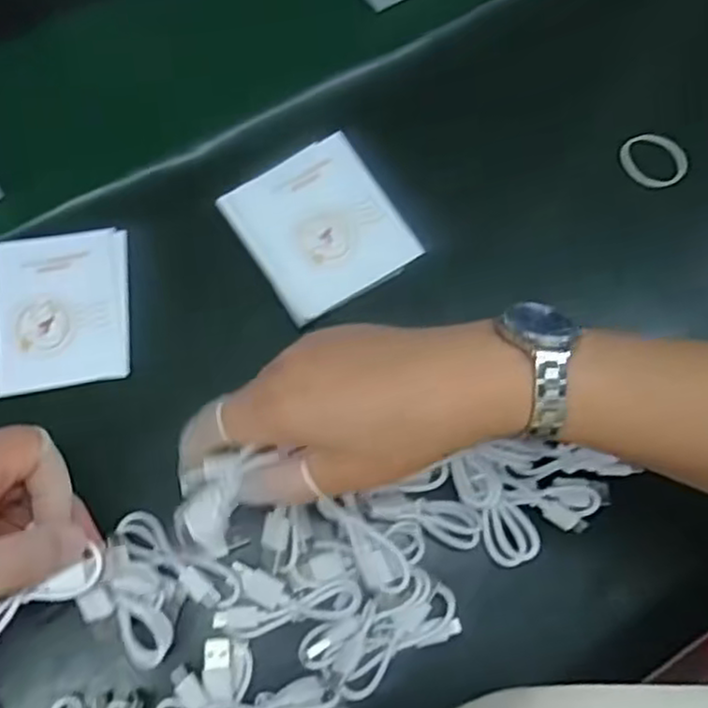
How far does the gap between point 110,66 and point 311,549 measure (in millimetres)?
367

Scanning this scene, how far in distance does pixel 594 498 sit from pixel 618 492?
0.043 ft

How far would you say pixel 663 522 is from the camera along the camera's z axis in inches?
15.04

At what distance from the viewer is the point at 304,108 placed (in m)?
0.450

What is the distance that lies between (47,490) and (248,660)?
13.3cm

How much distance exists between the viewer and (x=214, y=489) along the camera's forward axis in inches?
12.89

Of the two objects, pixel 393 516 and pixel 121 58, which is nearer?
pixel 393 516

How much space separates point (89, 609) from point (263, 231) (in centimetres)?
21.8

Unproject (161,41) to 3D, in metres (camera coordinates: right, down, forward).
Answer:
(-0.143, -0.231, 0.498)

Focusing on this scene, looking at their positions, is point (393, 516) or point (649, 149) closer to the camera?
point (393, 516)

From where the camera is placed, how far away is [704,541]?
37.6 centimetres

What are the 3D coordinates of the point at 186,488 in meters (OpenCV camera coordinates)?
(-0.080, 0.063, 0.330)

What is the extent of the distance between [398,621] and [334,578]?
37 millimetres

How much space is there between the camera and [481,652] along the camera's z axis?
0.391 m

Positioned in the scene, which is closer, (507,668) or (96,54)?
(507,668)

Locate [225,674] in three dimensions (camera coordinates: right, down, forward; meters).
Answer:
(-0.063, 0.152, 0.339)

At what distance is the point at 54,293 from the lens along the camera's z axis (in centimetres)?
39.8

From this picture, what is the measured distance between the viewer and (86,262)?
1.330 ft

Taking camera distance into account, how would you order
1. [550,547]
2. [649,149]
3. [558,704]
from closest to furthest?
[558,704]
[550,547]
[649,149]

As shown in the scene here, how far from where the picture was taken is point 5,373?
37.6 centimetres

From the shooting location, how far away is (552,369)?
0.277 meters

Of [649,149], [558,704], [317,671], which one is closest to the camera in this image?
[558,704]

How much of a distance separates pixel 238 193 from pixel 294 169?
1.43 inches
